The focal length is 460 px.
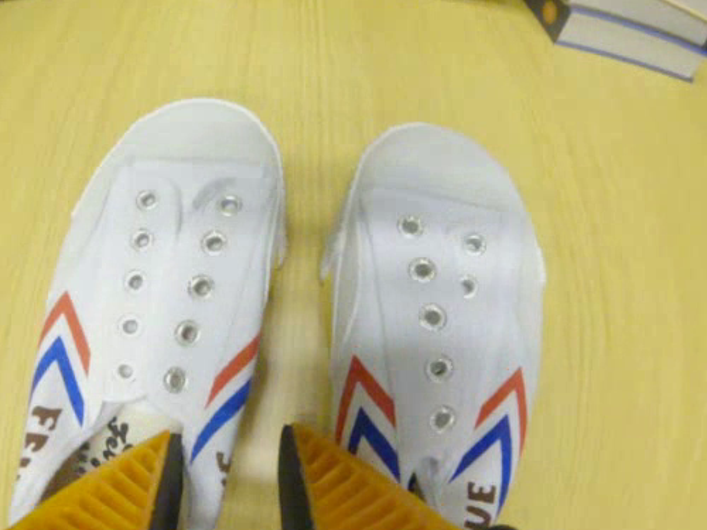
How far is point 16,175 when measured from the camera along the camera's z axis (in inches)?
7.61

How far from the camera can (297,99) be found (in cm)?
23.7

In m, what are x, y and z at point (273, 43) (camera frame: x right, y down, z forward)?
(-0.042, -0.160, 0.252)

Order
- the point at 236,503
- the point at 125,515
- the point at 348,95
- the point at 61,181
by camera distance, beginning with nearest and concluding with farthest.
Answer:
the point at 125,515 → the point at 236,503 → the point at 61,181 → the point at 348,95

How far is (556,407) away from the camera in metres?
0.194

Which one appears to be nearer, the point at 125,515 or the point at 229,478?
the point at 125,515

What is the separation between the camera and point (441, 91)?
25.5cm

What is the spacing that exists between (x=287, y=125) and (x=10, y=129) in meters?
0.169

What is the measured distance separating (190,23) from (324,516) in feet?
1.041

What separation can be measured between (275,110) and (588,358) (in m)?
0.222

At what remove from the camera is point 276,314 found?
19.4 cm

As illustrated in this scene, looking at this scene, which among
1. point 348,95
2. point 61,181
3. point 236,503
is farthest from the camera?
point 348,95

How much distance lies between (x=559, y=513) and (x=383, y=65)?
301 mm

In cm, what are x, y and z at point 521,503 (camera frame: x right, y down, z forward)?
(8.9, 12.6, 17.6)

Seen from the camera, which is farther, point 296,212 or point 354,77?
point 354,77

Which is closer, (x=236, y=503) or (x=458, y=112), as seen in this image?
(x=236, y=503)

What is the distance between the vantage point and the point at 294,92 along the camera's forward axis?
239 mm

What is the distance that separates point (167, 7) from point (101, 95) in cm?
10.6

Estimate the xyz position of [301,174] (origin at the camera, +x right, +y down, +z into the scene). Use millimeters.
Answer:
(-24, -51, 219)

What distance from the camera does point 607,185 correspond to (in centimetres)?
24.5

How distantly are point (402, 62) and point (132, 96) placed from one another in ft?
0.548

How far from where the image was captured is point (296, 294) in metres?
0.198

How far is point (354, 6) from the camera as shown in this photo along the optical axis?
10.93 inches
